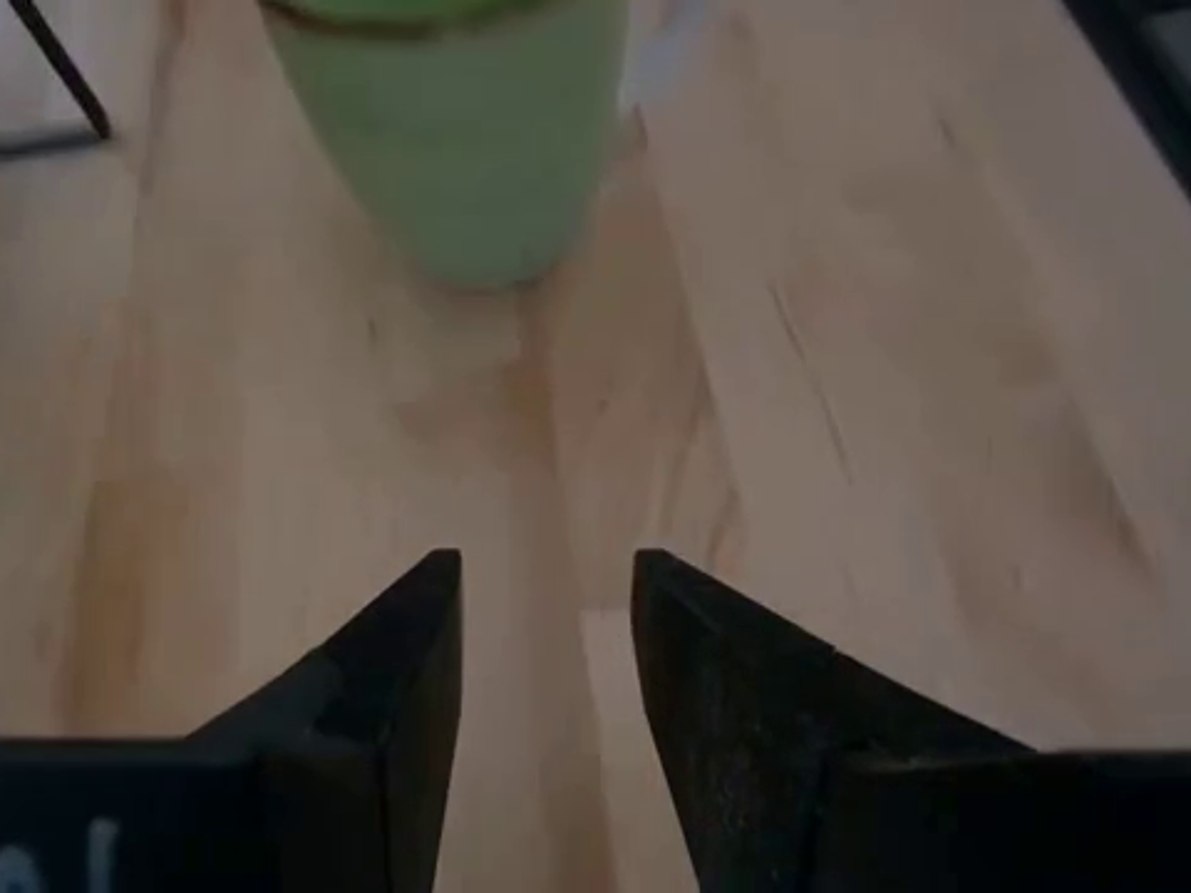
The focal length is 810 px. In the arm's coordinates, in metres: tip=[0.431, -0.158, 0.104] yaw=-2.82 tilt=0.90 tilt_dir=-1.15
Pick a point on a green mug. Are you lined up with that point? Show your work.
Green mug: at (457, 90)
Where the gripper would land if lowered vertically: (583, 742)
Error right in the image ≈ -0.017 m
Error up in the image ≈ 0.116 m
Image right, in the arm's axes = (cos(yaw), sin(yaw)) = (cos(-2.82), sin(-2.82)) = (-0.949, -0.316)
Image up, in the arm's axes = (-sin(yaw), cos(yaw)) = (0.316, -0.949)
Move = error right · image right + error up · image up = -0.017 · (-0.949, -0.316) + 0.116 · (0.316, -0.949) = (0.053, -0.105) m
Target = tip + move = (0.431, -0.158) + (0.053, -0.105) = (0.484, -0.263) m
Length of the move = √(0.053² + (-0.105)²) = 0.118 m
Lined up (within 0.02 m)? 0.118 ≥ 0.02, so no
